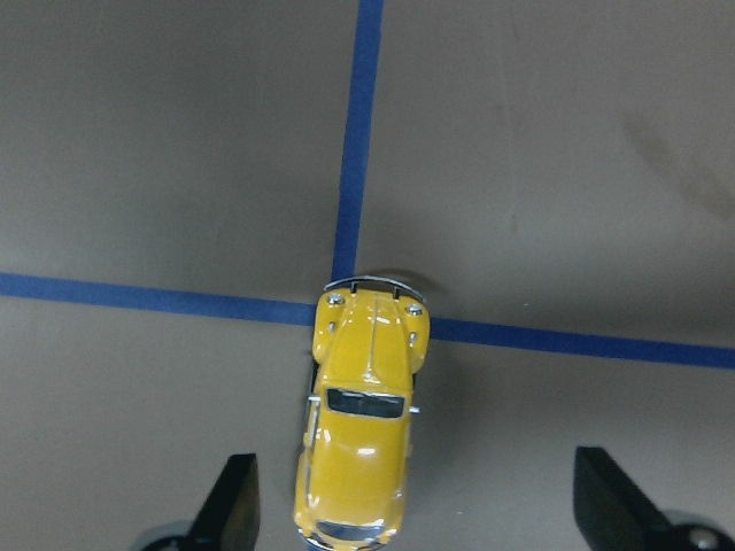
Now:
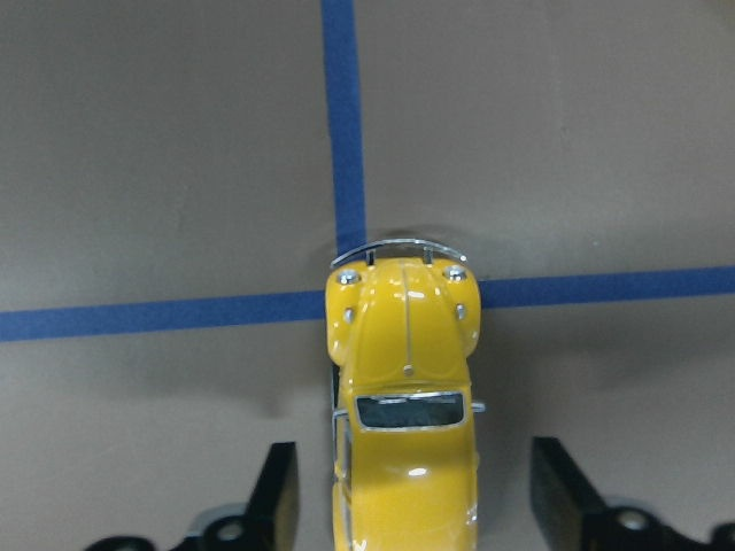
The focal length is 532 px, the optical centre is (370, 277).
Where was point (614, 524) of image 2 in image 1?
on the gripper
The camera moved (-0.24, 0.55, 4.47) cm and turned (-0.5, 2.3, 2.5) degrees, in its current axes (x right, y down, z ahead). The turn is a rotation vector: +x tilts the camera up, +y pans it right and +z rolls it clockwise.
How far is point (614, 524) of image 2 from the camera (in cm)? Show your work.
Match in image 1: it moves with the camera, so can't triangulate
Depth ≈ 10.9 cm
